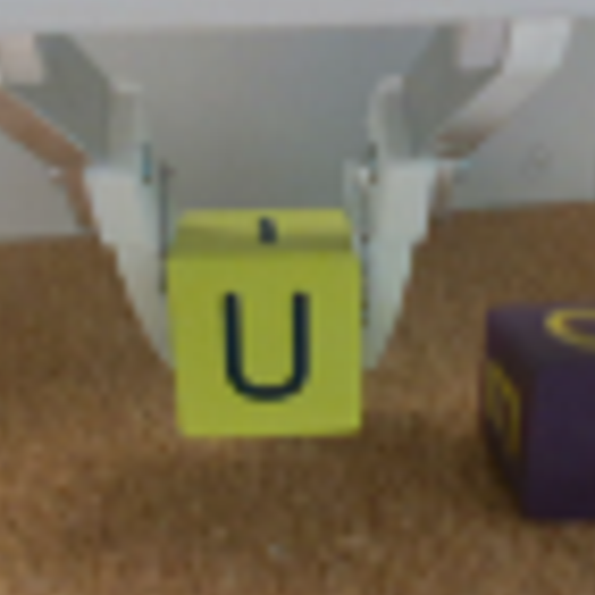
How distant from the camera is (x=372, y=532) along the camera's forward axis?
0.173 m

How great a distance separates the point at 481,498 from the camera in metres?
0.184

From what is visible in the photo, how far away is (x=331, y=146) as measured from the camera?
42.4 centimetres

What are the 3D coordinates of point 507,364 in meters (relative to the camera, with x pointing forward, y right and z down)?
(0.182, 0.043, 0.014)

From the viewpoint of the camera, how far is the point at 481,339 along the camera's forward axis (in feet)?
0.889

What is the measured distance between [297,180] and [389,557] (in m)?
0.282

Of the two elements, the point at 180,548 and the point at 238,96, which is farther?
the point at 238,96

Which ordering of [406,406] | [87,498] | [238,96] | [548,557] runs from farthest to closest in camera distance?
[238,96] > [406,406] > [87,498] > [548,557]

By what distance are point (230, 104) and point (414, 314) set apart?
0.541ft

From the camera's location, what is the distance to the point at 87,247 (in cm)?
37.7

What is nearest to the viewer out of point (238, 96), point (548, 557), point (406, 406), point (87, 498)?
point (548, 557)

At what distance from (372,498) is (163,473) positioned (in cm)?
4.7

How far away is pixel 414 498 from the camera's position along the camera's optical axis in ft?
0.605

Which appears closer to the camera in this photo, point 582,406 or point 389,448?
point 582,406

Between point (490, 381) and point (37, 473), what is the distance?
0.335ft

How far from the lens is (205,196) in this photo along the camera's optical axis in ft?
1.382

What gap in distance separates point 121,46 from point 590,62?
22.4cm

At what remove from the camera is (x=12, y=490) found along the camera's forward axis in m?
0.190

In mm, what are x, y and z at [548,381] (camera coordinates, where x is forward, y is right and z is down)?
(166, 47, 16)

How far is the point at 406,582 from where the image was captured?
158 mm

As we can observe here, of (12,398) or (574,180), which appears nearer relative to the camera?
(12,398)

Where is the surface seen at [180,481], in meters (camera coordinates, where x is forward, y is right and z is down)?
(0.192, -0.026, 0.040)
